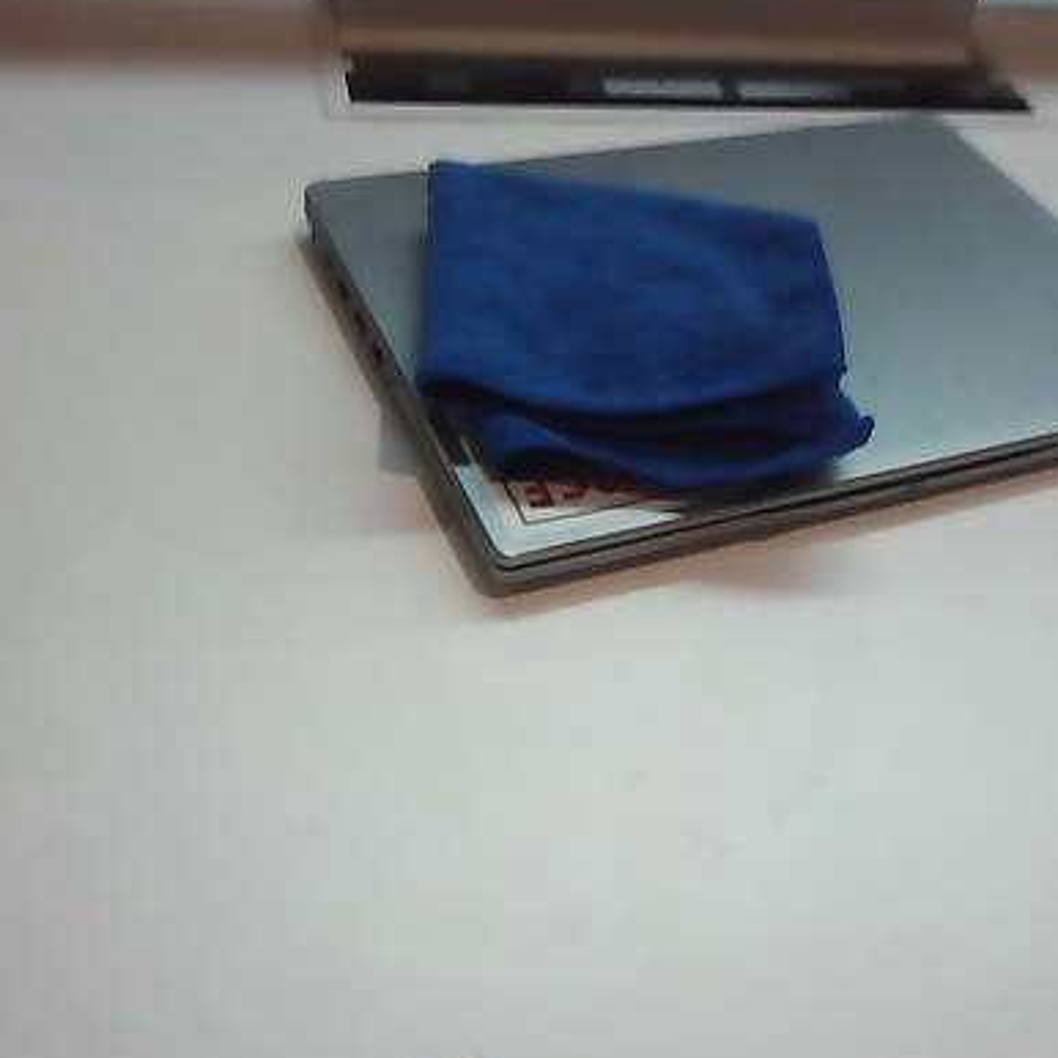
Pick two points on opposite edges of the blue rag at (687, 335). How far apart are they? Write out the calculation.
True size ≈ 14.1 cm
Edge pixels: (425, 314), (843, 348)
Size in pixels = sqrt((843 - 425)^2 + (348 - 314)^2) = 419 px
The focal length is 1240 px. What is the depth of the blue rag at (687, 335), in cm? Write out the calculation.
Depth = focal length * true size / size in pixels = 1240 * 14.1 / 419 = 41.7 cm
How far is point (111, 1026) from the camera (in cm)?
29.2
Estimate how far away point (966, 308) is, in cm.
51.6
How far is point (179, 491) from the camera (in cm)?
41.7
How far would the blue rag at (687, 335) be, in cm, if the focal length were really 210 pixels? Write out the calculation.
Depth = focal length * true size / size in pixels = 210 * 14.1 / 419 = 7.1 cm
